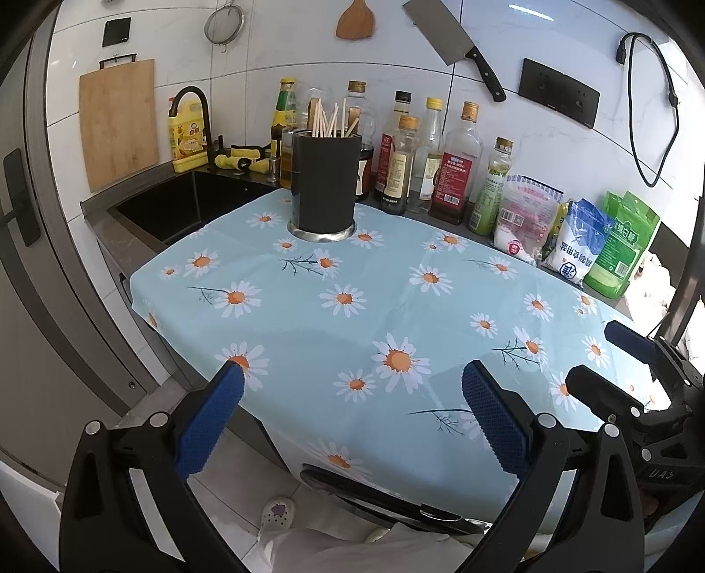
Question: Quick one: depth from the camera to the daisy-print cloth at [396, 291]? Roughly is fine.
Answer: It's roughly 35 centimetres from the lens.

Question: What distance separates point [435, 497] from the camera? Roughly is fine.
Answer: The depth is 17 centimetres.

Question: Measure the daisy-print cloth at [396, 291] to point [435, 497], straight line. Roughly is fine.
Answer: roughly 25 centimetres

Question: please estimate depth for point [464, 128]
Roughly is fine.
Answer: It's about 43 centimetres away.

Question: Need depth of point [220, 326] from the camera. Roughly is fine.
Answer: The camera is 28 centimetres from point [220, 326].

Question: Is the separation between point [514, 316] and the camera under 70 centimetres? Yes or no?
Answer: Yes

